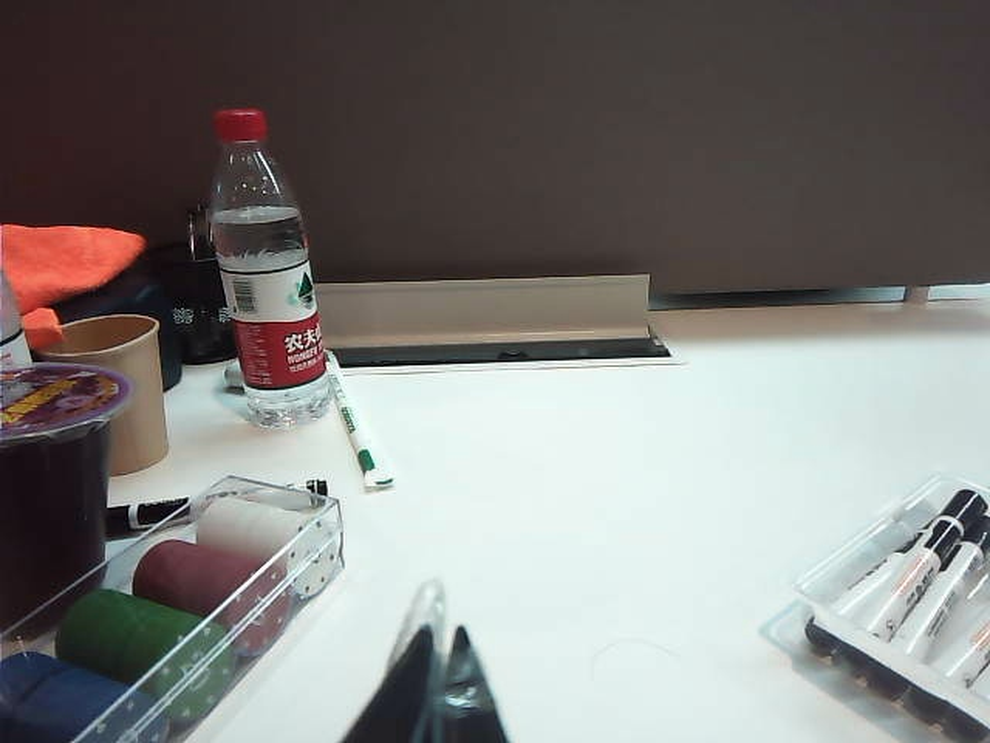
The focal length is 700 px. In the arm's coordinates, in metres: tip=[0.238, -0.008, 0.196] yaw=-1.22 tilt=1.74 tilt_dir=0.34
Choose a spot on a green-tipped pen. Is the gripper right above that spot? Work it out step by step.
Green-tipped pen: at (359, 426)
Spot straight below the gripper: below the image
Error right in the image ≈ -0.111 m
Error up in the image ≈ 0.402 m
Image right, in the arm's axes = (cos(yaw), sin(yaw)) = (cos(-1.22), sin(-1.22)) = (0.344, -0.939)
Image up, in the arm's axes = (-sin(yaw), cos(yaw)) = (0.939, 0.344)
Move = error right × image right + error up × image up = -0.111 × (0.344, -0.939) + 0.402 × (0.939, 0.344) = (0.339, 0.243) m
New position = tip + move = (0.238, -0.008) + (0.339, 0.243) = (0.577, 0.235) m
Length of the move = √(0.339² + 0.243²) = 0.417 m
Lined up (within 0.02 m)? 0.417 ≥ 0.02, so no
